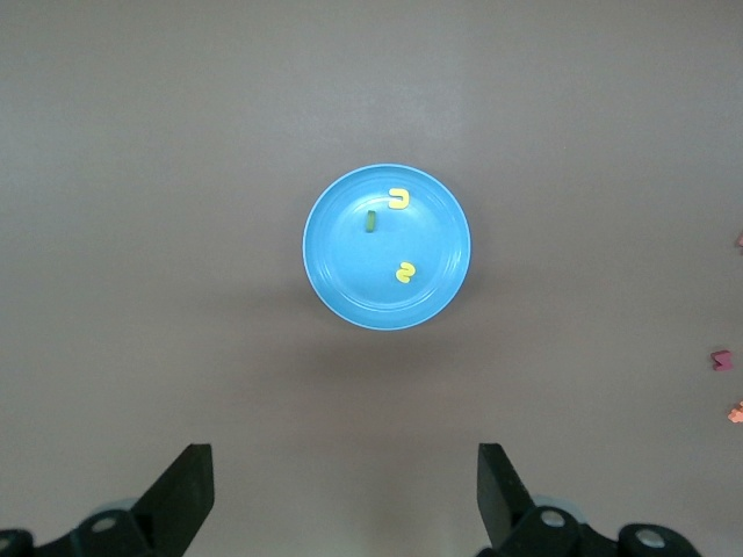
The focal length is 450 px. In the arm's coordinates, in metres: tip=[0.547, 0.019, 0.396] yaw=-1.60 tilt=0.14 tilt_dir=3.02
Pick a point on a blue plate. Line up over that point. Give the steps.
Blue plate: at (386, 248)
Spot straight below the gripper: (370, 260)
Gap right in the image ~ 0.019 m
Gap up in the image ~ 0.013 m
Image right, in the arm's axes = (cos(yaw), sin(yaw)) = (cos(-1.60), sin(-1.60)) = (-0.029, -1.000)
Image up, in the arm's axes = (-sin(yaw), cos(yaw)) = (1.000, -0.029)
Move = gap right * image right + gap up * image up = 0.019 * (-0.029, -1.000) + 0.013 * (1.000, -0.029) = (0.012, -0.019) m
Target = tip + move = (0.547, 0.019) + (0.012, -0.019) = (0.559, 0.000) m
Distance to move = sqrt(0.012**2 + (-0.019)**2) = 0.022 m
Already lined up (within 0.02 m)? 0.022 >= 0.02, so no
